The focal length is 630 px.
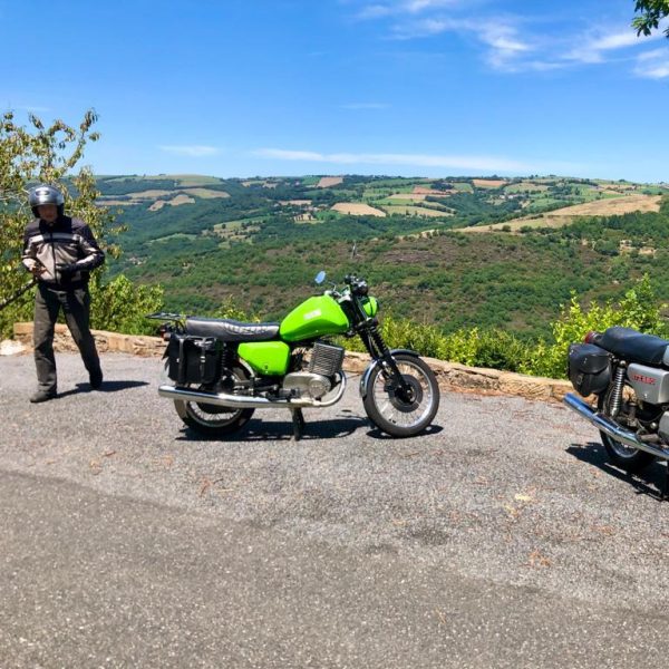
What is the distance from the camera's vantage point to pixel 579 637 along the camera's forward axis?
10.6 feet

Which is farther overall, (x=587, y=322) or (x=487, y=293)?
(x=487, y=293)

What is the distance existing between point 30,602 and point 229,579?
1.05 meters

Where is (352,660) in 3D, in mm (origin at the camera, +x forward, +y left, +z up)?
(2986, -88, -1555)

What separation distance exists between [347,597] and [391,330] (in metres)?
7.24

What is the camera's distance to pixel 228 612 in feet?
10.9

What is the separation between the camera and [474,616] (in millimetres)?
3361

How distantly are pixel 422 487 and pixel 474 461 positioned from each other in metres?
0.85

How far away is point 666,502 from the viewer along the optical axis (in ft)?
15.9

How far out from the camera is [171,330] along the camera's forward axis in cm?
601

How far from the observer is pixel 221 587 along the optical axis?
3557 mm

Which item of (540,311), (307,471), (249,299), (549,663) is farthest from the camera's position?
(249,299)

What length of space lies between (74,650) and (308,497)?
2.09 metres

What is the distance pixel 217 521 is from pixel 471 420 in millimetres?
3471

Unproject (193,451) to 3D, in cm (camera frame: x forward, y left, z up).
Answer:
(578, 130, -108)

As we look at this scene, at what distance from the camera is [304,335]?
588 cm

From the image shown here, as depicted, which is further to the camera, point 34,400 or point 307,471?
point 34,400

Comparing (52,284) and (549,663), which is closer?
(549,663)

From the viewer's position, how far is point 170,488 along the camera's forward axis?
16.2ft

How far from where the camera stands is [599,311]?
9812 mm

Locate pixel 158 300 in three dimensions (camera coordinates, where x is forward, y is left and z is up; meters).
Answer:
(13.74, 3.85, 0.75)

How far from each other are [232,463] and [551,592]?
286 cm

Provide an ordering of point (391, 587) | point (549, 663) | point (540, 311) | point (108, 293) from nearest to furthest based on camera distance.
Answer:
1. point (549, 663)
2. point (391, 587)
3. point (108, 293)
4. point (540, 311)
